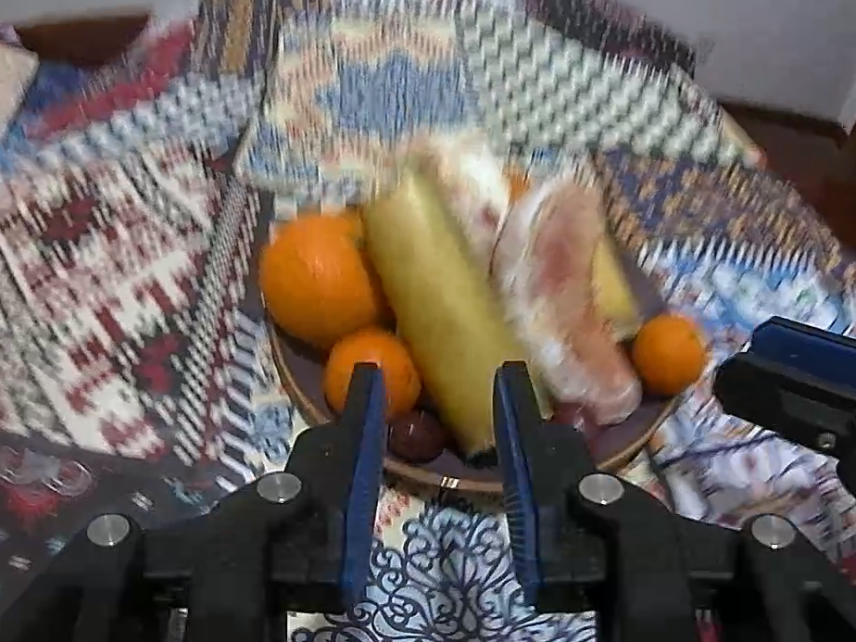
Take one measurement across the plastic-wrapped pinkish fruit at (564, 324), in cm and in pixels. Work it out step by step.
True size ≈ 9.6 cm
Edges: (532, 183), (586, 419)
Size in the image = sqrt((586 - 532)^2 + (419 - 183)^2) = 242 px
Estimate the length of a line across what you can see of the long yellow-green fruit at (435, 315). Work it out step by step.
True size ≈ 3.7 cm
Edges: (400, 333), (492, 289)
Size in the image = sqrt((492 - 400)^2 + (333 - 289)^2) = 102 px
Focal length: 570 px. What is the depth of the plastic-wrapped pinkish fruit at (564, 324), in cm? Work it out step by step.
Distance = focal length * true size / size in the image = 570 * 9.6 / 242 = 22.6 cm
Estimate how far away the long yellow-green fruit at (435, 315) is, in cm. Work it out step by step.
Distance = focal length * true size / size in the image = 570 * 3.7 / 102 = 20.7 cm
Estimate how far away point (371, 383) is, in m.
0.112
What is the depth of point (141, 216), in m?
0.268
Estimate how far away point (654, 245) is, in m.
0.331
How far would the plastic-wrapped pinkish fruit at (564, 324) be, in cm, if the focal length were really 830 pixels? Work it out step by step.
Distance = focal length * true size / size in the image = 830 * 9.6 / 242 = 32.9 cm
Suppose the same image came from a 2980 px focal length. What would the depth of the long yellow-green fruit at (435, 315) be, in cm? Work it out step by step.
Distance = focal length * true size / size in the image = 2980 * 3.7 / 102 = 108.1 cm
